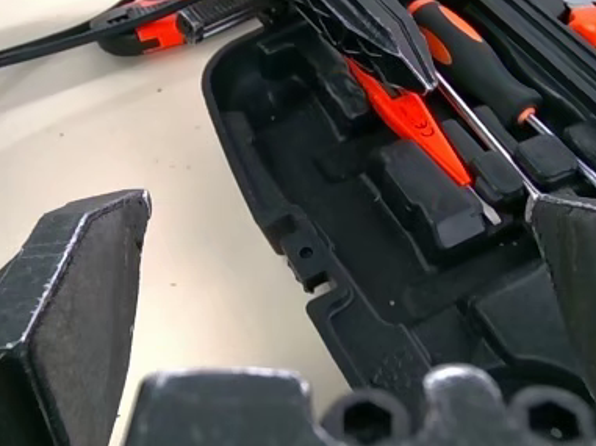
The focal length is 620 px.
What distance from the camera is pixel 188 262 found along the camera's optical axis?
0.835ft

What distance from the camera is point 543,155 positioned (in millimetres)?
234

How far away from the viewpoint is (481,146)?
25.1cm

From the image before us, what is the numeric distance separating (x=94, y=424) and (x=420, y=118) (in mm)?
205

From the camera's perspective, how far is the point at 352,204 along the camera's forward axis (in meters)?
0.252

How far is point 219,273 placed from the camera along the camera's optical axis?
25.0 cm

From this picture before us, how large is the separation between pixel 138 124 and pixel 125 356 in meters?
0.229

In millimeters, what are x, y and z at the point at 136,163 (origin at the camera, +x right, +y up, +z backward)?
(-74, 28, -289)

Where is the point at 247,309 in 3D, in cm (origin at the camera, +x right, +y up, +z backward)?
(-1.9, -3.2, -24.0)

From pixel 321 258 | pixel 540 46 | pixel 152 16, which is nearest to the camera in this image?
pixel 321 258

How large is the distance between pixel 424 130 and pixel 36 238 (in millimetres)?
199

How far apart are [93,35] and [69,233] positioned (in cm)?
28.2

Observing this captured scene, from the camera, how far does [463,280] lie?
225 mm

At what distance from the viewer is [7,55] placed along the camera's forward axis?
0.334 meters

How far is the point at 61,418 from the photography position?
65mm

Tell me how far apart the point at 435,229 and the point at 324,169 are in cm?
6.1

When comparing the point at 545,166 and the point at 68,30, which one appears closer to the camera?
the point at 545,166

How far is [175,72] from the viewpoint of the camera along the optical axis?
322mm

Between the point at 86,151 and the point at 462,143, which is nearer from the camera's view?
the point at 462,143

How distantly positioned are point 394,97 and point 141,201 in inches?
7.07

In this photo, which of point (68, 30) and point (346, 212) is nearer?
point (346, 212)

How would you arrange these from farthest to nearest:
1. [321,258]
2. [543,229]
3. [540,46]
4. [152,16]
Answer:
[152,16] > [540,46] > [321,258] > [543,229]

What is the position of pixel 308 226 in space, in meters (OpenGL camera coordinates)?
(0.004, -0.001, -0.223)
